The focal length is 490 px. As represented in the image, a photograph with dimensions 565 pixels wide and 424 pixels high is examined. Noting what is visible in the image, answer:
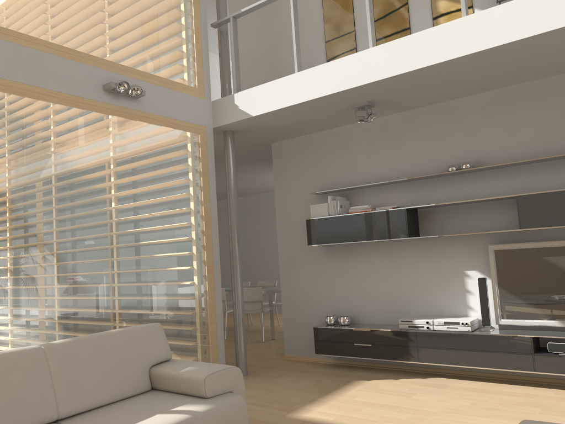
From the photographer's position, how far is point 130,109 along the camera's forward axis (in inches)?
177

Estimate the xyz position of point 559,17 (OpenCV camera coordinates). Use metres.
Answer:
(1.90, -1.34, 3.37)

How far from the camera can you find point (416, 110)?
201 inches

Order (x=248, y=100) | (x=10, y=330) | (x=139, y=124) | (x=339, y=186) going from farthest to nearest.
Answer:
(x=339, y=186) > (x=248, y=100) > (x=139, y=124) > (x=10, y=330)

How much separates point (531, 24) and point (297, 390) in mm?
3601

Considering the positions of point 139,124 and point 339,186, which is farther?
point 339,186

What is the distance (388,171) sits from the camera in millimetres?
5279

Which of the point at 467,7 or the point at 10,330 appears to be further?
the point at 467,7

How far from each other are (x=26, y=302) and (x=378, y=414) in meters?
2.78

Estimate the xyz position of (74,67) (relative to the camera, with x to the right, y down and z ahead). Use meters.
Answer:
(-1.74, -1.21, 4.09)

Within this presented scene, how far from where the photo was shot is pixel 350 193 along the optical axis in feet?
18.2

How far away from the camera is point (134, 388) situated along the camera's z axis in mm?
3149

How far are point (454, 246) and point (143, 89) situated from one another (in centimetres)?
338

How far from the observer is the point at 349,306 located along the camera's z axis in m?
5.51

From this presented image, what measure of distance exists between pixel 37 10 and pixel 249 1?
331cm

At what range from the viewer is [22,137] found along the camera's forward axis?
369cm

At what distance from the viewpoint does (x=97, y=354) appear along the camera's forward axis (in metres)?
3.06

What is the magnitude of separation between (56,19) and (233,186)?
233 centimetres

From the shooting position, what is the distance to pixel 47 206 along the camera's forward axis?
379 centimetres

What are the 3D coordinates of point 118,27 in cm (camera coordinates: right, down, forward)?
(-151, -169, 449)

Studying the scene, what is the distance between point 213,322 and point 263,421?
146cm

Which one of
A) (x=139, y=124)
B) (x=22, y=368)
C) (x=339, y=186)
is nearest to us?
(x=22, y=368)

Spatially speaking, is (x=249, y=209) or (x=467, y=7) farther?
(x=249, y=209)
